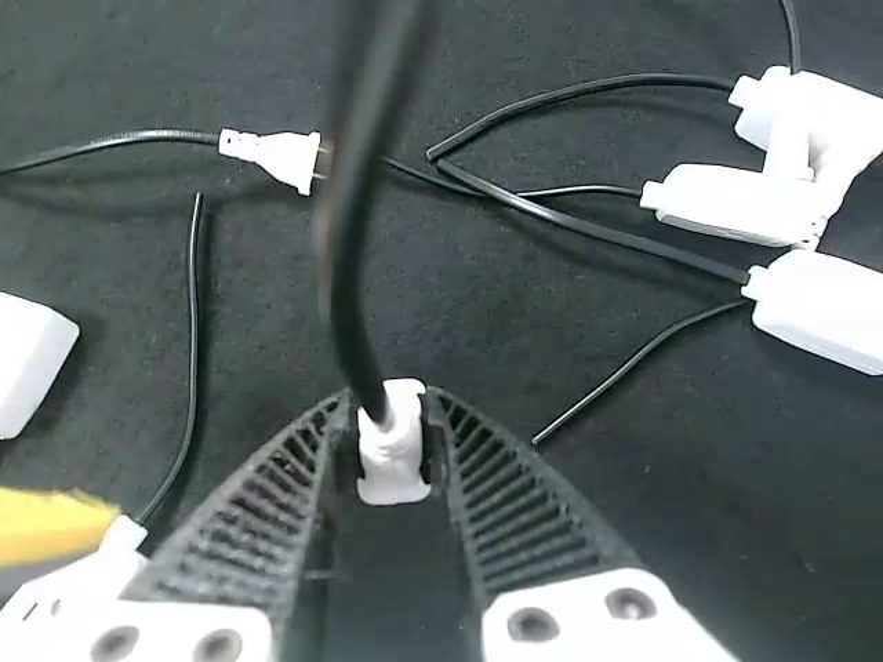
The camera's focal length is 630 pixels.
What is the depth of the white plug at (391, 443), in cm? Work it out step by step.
Real size ≈ 2.7 cm
Edges: (388, 379), (395, 504)
Size in the image = sqrt((395 - 388)^2 + (504 - 379)^2) = 125 px
Depth = focal length * real size / size in the image = 630 * 2.7 / 125 = 13.6 cm
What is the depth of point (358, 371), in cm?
10.4
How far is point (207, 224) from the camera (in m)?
0.26
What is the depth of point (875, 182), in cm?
24.3
